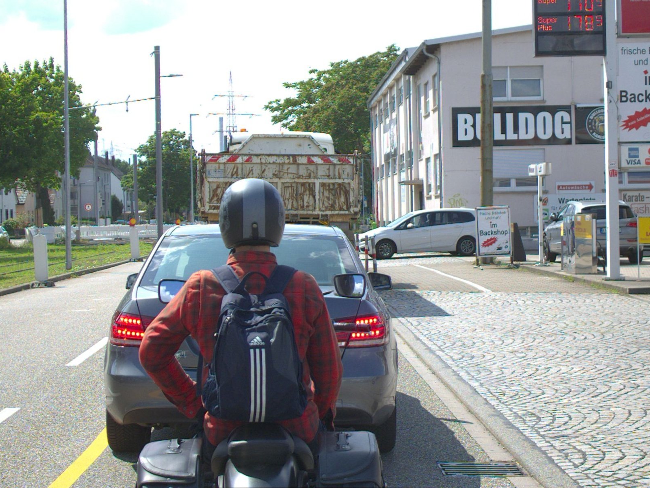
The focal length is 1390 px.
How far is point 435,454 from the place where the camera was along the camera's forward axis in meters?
9.08

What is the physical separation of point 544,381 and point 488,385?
1.74ft

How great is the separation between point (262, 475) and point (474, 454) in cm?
476

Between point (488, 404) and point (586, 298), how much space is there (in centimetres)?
1155

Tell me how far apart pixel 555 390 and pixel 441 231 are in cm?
3462

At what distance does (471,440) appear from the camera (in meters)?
9.66

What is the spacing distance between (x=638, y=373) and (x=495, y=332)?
15.6 ft

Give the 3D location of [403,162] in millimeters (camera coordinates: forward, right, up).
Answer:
(72349, 4075, 4181)

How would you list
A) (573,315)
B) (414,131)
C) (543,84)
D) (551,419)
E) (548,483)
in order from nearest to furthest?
(548,483), (551,419), (573,315), (543,84), (414,131)

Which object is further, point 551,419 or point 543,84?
point 543,84

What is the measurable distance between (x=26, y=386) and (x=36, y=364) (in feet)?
6.65

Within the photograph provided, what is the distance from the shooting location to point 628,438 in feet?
30.2

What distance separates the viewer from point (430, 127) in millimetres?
59300

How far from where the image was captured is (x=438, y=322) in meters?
19.1

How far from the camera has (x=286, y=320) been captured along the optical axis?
184 inches

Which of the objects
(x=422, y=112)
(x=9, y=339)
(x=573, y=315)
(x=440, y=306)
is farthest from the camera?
(x=422, y=112)

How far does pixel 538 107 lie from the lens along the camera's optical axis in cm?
4959

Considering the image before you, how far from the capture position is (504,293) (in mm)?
24385

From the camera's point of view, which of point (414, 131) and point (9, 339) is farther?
point (414, 131)

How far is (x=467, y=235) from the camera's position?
46.5 meters

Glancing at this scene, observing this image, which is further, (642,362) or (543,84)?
(543,84)

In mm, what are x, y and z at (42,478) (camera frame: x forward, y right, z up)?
(8142, -1653, -1367)

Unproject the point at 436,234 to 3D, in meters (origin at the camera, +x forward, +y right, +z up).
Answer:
(46.35, 3.71, 0.32)
